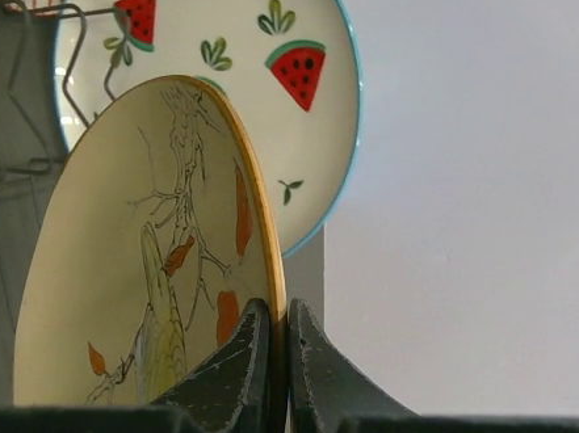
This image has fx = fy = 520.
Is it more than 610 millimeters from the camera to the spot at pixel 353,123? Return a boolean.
false

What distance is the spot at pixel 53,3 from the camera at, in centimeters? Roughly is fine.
Estimated at 31 centimeters.

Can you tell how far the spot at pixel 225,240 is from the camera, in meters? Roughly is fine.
It's about 0.17 meters away.

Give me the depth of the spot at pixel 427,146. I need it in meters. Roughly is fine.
Depth: 0.64 meters.

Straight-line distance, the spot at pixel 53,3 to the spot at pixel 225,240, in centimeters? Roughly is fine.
My estimate is 23 centimeters.

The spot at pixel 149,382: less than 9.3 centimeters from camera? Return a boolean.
false

